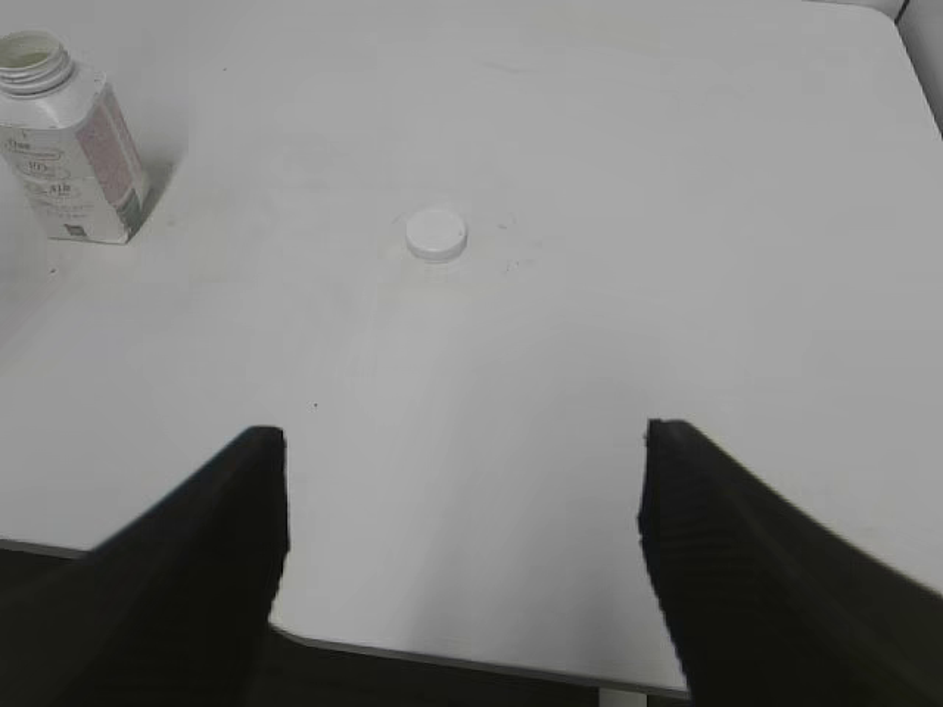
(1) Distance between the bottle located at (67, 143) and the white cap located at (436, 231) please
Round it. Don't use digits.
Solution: eight inches
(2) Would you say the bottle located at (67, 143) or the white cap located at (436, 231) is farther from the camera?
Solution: the white cap
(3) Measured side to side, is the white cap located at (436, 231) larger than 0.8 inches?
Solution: yes
